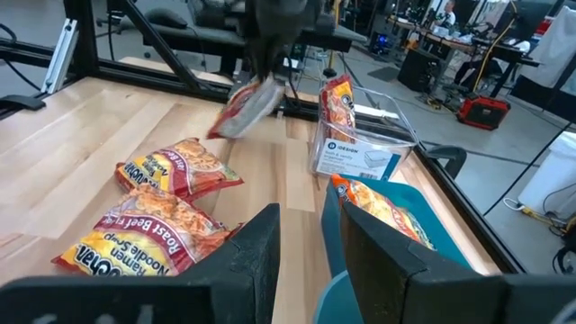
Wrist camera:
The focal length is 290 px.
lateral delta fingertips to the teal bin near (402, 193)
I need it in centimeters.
right 14.2 centimeters
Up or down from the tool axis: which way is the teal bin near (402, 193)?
down
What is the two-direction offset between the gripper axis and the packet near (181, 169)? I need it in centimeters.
left 12.9 centimeters / down 6.5 centimeters
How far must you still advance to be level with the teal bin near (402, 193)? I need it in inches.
around 9.8 inches
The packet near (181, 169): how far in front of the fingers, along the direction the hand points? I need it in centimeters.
around 20.7 centimeters
